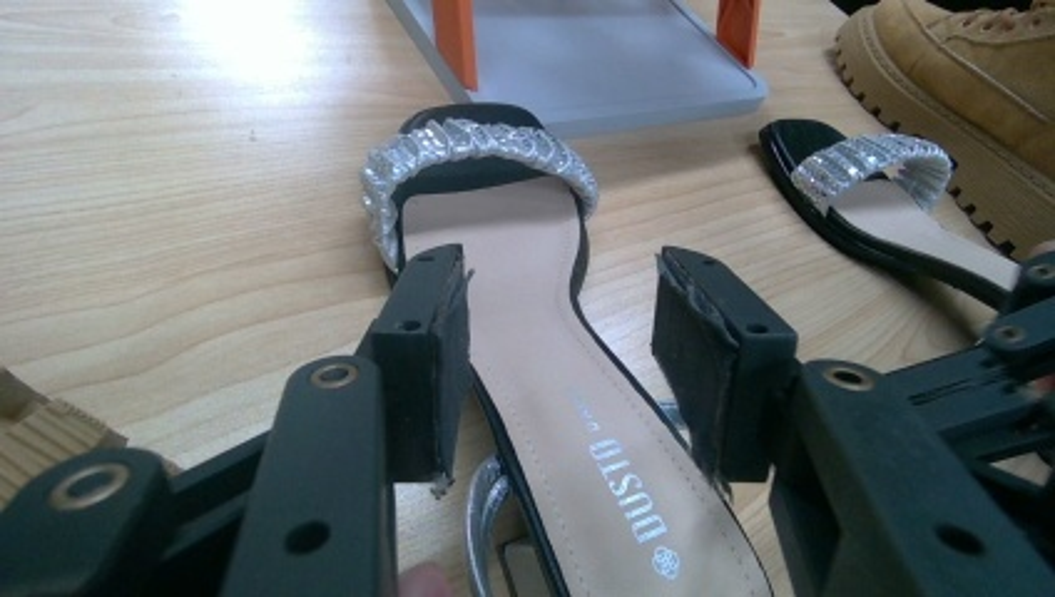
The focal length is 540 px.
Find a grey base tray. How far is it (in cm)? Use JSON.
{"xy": [613, 65], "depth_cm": 34.4}
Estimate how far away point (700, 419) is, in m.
0.091
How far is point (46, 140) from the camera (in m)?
0.201
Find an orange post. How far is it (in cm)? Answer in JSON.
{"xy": [737, 43], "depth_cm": 39.6}
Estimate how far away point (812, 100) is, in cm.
42.5
